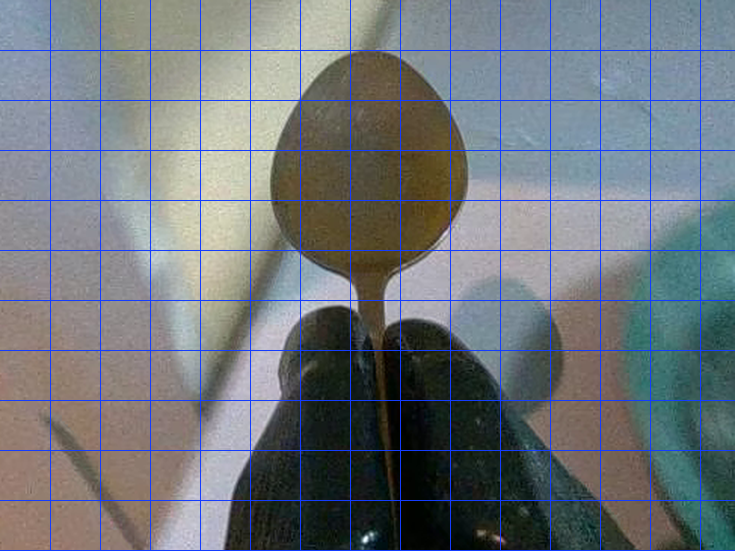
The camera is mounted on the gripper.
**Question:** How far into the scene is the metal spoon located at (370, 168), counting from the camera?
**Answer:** 0.129 m or so.

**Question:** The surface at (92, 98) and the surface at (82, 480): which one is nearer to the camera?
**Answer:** It's the surface at (92, 98).

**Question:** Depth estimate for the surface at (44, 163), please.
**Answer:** Depth: 0.153 m.

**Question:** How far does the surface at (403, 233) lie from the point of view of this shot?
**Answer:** Roughly 0.127 m.

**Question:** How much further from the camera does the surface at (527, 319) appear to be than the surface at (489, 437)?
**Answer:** Just about 0.152 m.

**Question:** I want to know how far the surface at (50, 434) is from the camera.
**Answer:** Estimated at 0.271 m.

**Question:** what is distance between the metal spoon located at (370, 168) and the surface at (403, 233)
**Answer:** I get 0.016 m.

